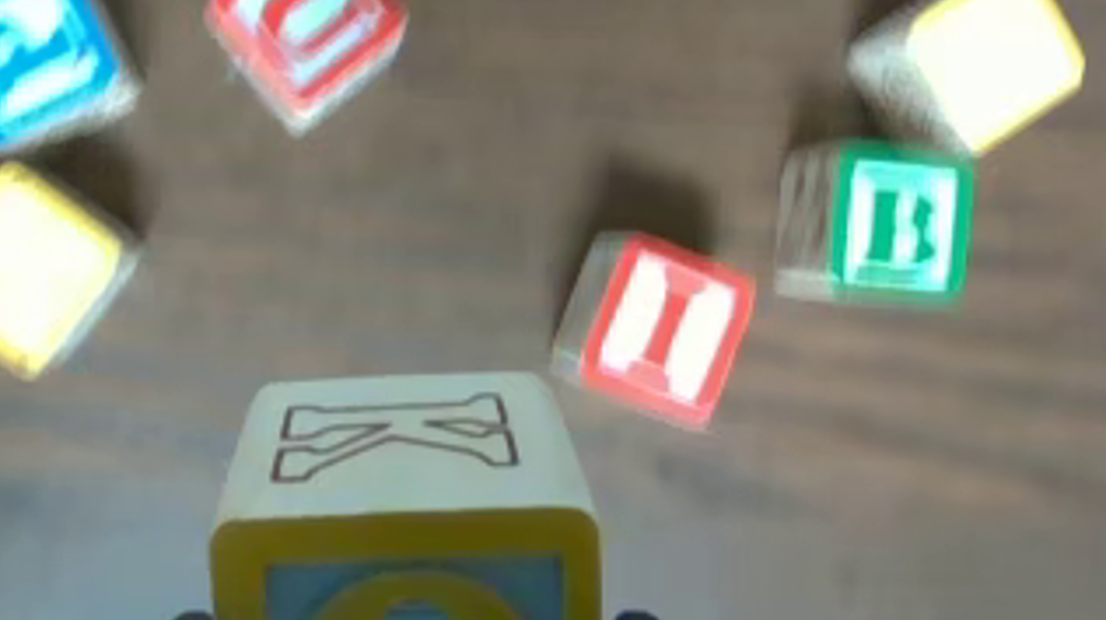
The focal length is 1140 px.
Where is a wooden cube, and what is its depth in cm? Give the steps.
Pixel: (404, 523)
Edge pixels: (220, 618), (598, 603)
Span in the image = sqrt((598 - 220)^2 + (618 - 603)^2) = 378 px
Physical span: about 2.8 cm
Distance = focal length * physical span / span in the image = 1140 * 2.8 / 378 = 8.4 cm
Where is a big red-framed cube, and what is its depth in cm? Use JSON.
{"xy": [302, 15], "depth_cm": 23.0}
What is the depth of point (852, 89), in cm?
26.8
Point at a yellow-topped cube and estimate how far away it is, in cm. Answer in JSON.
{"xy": [29, 264], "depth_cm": 22.9}
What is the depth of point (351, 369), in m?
0.264
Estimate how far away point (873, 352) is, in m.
0.270
